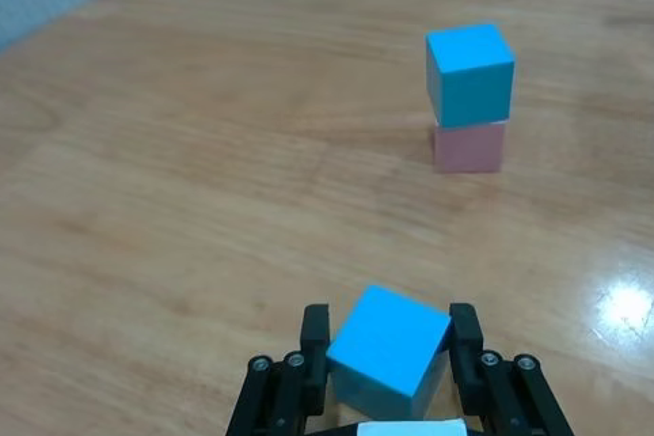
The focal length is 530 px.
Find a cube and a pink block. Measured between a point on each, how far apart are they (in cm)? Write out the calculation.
Cube: pixel (387, 360), depth ≈ 15.9 cm
Pink block: pixel (464, 148), depth ≈ 24.1 cm
Difference across the image ≈ 7.9 cm
Depth difference = 24.1 − 15.9 = 8.2 cm
Total distance = √(difference across the image² + depth difference²) = √(7.9² + 8.2²) = 11.4 cm
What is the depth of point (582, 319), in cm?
19.5
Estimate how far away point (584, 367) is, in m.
0.183
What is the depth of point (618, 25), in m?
0.321
